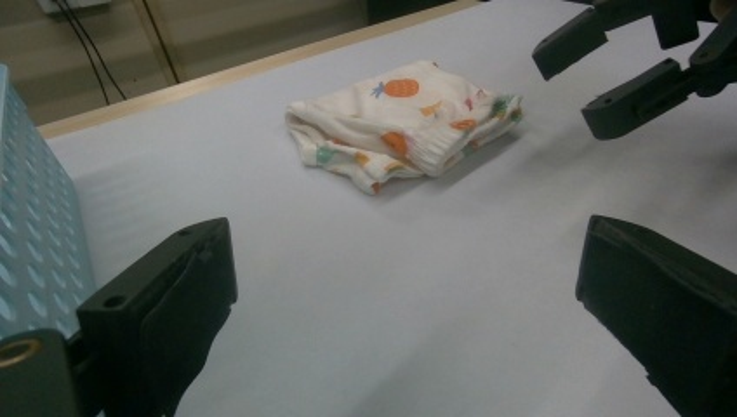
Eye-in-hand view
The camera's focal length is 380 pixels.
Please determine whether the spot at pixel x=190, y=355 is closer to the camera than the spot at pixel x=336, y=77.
Yes
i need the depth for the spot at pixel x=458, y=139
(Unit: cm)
23.8
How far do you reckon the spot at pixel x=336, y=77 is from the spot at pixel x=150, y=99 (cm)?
22.0
